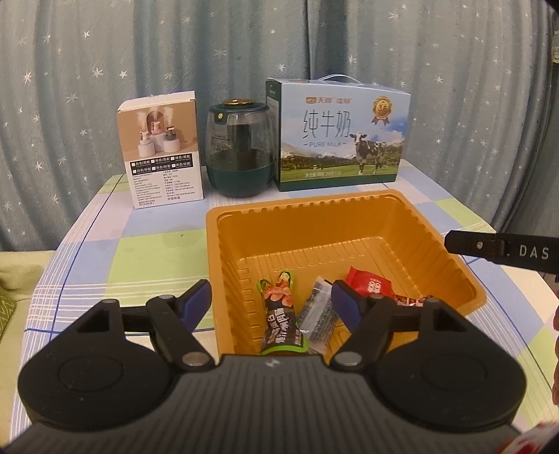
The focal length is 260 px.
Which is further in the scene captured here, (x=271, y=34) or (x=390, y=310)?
(x=271, y=34)

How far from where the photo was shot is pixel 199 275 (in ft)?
1.02

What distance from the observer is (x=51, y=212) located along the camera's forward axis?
23.47 inches

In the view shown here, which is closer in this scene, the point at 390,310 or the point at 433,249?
the point at 390,310

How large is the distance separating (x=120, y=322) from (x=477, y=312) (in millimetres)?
378

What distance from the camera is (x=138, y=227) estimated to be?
38.7 centimetres

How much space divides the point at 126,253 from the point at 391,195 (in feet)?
1.27

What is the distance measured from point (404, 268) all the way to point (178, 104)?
0.41m

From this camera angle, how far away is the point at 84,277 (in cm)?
28.7

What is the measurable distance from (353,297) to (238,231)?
21.8 cm

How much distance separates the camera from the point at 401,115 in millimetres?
449

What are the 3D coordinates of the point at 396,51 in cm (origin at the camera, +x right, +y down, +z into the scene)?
(33.7, -46.4, 54.2)

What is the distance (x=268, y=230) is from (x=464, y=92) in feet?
3.10

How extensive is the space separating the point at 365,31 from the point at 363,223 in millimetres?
526

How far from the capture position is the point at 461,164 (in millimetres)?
884

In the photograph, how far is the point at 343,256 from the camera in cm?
33.6

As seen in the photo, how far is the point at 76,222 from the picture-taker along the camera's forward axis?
389 millimetres

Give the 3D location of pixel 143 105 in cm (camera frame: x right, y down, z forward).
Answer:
(-20.3, -18.1, 34.5)

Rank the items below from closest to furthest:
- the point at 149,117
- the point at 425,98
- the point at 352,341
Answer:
1. the point at 352,341
2. the point at 149,117
3. the point at 425,98

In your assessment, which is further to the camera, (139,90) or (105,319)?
(139,90)

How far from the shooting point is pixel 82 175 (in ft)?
1.93

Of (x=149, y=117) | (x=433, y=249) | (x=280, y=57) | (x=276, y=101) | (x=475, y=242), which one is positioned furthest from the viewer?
(x=280, y=57)

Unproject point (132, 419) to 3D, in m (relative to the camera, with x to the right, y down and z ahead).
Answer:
(-0.028, 0.040, 0.036)
